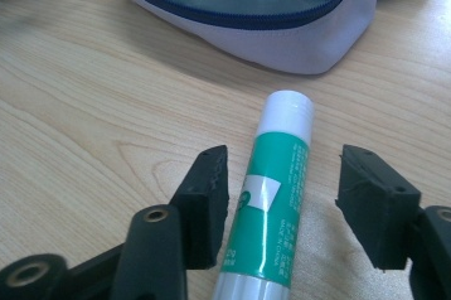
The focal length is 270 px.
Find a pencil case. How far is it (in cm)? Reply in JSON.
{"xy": [294, 35], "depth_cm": 14.2}
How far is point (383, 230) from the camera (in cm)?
7.1
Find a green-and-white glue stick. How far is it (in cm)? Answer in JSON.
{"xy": [255, 275], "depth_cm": 7.4}
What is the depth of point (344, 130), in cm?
14.5
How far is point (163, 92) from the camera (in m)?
0.174
